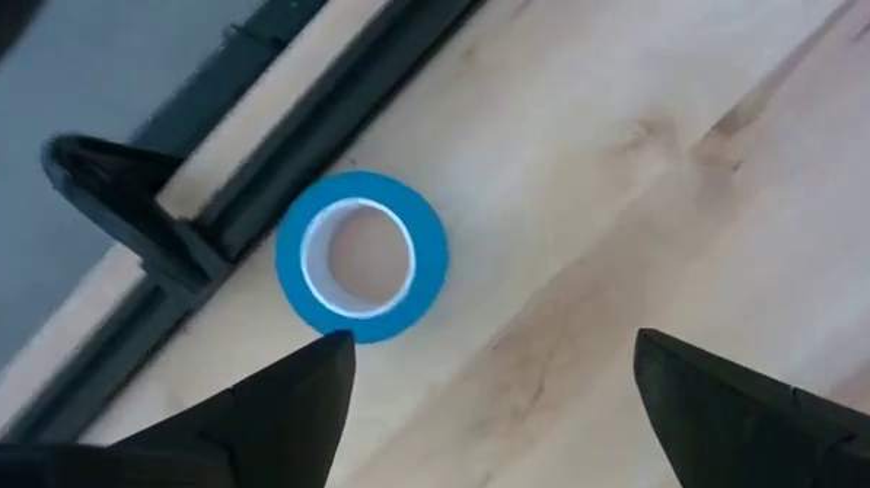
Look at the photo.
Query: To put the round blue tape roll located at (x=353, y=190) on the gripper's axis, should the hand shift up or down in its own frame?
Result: In the gripper's own frame, pointing straight at the round blue tape roll located at (x=353, y=190) requires the gripper to move up.
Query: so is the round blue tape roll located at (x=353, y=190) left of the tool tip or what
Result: yes
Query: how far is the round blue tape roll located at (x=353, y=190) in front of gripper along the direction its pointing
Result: The round blue tape roll located at (x=353, y=190) is 0.065 m ahead.
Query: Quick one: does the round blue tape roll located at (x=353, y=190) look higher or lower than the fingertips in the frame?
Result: The round blue tape roll located at (x=353, y=190) is higher in the frame.
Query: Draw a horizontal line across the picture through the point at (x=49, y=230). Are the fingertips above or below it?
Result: In the picture, the fingertips are below the point at (x=49, y=230).
